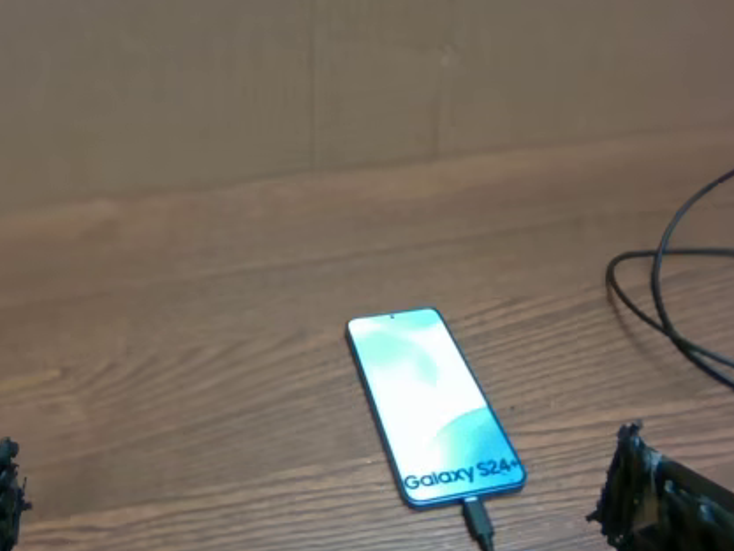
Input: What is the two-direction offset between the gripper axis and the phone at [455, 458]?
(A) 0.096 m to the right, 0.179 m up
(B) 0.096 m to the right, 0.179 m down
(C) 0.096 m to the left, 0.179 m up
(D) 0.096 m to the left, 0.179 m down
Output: (B) 0.096 m to the right, 0.179 m down
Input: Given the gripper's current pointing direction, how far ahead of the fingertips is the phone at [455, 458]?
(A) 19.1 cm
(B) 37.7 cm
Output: (A) 19.1 cm
